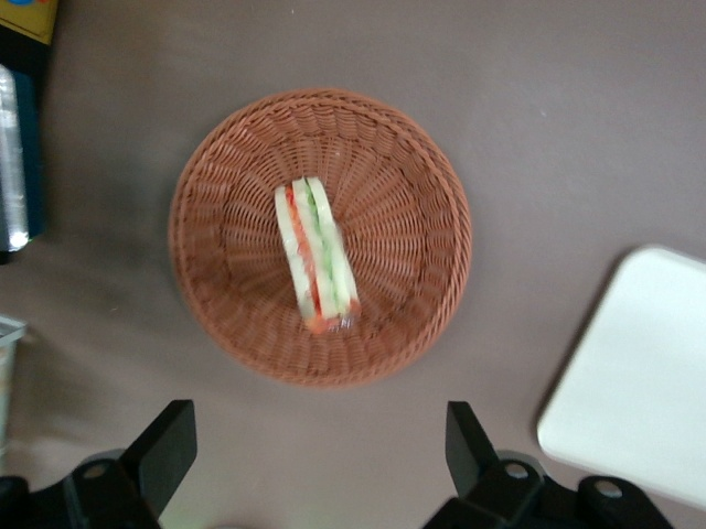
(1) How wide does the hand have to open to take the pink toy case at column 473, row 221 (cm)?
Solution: Not found
(2) Point to the basket.
Solution: column 414, row 211
(3) Point to a sandwich.
Solution: column 316, row 256
